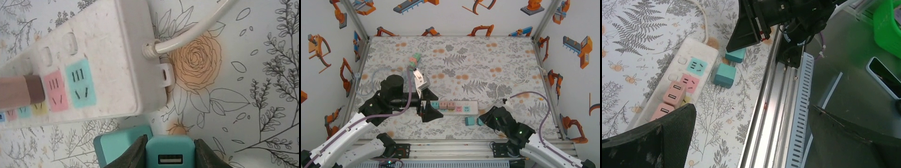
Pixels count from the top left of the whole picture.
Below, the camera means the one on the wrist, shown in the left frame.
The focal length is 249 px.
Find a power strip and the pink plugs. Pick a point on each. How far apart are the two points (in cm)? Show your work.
Power strip: pixel (78, 56), depth ≈ 18.3 cm
Pink plugs: pixel (2, 94), depth ≈ 20.5 cm
Offset across the image ≈ 7.6 cm
Depth offset = 20.5 - 18.3 = 2.2 cm
Total distance = √(offset across the image² + depth offset²) = √(7.6² + 2.2²) = 7.9 cm
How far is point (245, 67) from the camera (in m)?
0.138
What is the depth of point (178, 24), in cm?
16.0
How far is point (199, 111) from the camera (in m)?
0.163
